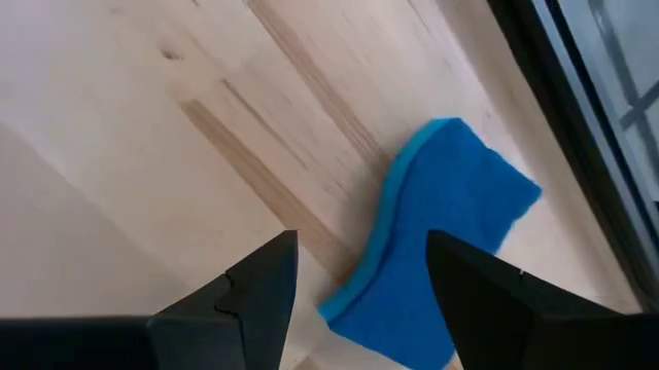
[request] Is the arm lined up on the blue sponge @ column 445, row 195, give or take 0.6 inches? Yes or no?
[reply] no
[request] Along the gripper's pointing direction, how far is the fingertip plane from the blue sponge @ column 445, row 195? Tell me briefly.
[reply] Still 1.3 inches.
